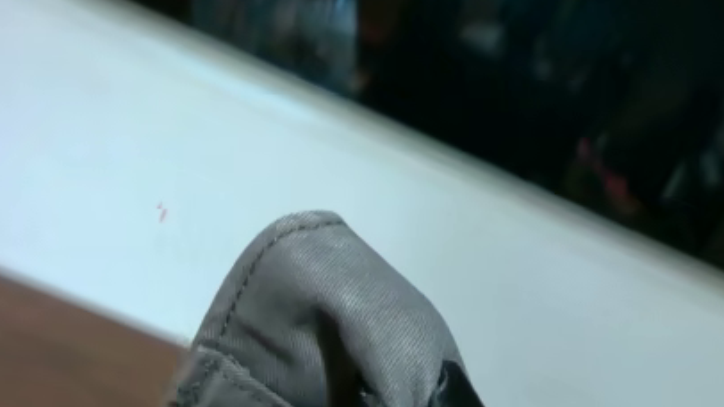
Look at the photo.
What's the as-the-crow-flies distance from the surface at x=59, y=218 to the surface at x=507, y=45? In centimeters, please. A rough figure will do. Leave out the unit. 59
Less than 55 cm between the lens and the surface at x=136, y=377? nope
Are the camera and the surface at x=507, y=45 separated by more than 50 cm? yep
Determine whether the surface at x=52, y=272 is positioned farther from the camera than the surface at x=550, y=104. yep
